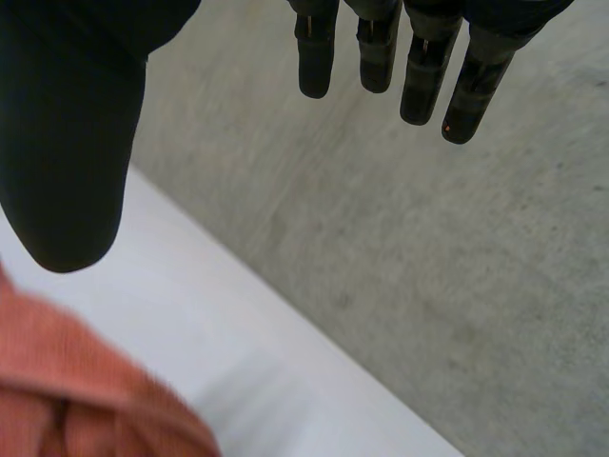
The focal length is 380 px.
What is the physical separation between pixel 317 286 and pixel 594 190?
0.448 metres

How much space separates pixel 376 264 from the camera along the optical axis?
64.4 cm

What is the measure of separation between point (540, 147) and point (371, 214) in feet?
0.885

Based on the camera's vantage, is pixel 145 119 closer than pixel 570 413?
No

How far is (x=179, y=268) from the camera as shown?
0.597 m

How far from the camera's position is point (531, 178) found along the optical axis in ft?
1.828

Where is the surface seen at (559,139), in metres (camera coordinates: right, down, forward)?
(0.377, -0.126, 0.543)

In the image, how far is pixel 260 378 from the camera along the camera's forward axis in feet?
1.630

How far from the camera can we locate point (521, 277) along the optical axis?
567mm

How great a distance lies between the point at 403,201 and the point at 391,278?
0.132m

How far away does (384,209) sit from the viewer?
636 mm

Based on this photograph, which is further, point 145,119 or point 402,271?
point 145,119

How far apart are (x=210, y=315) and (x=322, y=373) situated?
0.193 m

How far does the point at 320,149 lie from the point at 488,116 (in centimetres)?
27.5

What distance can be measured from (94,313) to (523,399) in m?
0.623

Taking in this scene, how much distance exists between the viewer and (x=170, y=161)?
2.593 feet

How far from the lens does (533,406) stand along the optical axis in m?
0.569

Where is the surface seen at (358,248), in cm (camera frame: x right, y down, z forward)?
(9.9, 3.9, 65.4)

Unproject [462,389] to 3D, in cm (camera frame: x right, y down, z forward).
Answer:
(26.2, 26.7, 60.3)

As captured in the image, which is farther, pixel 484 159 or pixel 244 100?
pixel 244 100

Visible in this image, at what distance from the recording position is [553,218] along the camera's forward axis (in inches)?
21.64
